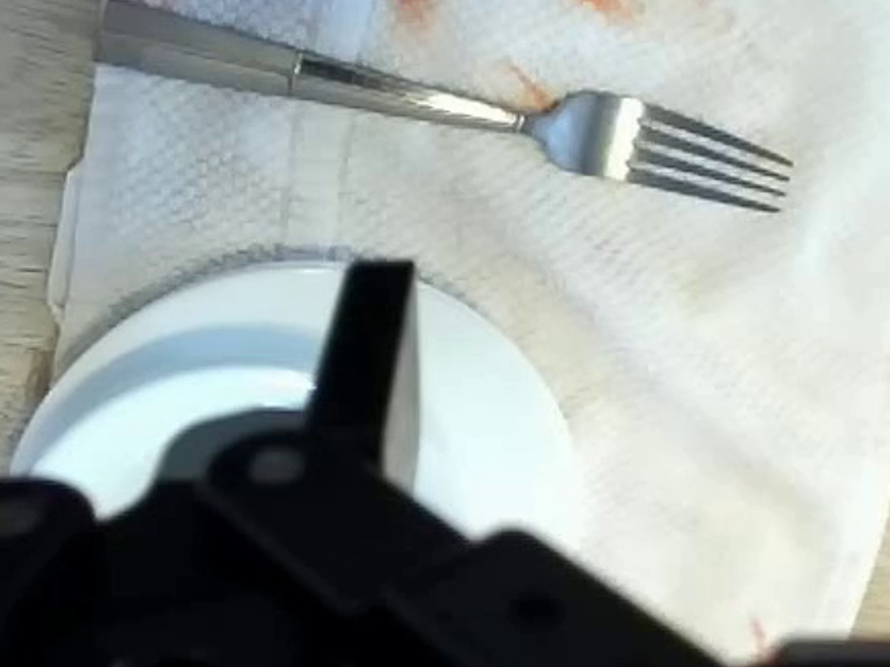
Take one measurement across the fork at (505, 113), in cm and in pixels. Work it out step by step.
True size ≈ 21.0 cm
Opposite edges: (100, 27), (789, 174)
Size in the image = √((789 − 100)² + (174 − 27)²) = 705 px
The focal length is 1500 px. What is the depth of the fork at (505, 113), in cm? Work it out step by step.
Depth = focal length × true size / size in the image = 1500 × 21.0 / 705 = 44.7 cm
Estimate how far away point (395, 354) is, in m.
0.137
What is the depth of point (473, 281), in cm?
46.0
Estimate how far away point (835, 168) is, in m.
0.479
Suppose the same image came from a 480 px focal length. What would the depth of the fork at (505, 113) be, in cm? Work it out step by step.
Depth = focal length × true size / size in the image = 480 × 21.0 / 705 = 14.3 cm
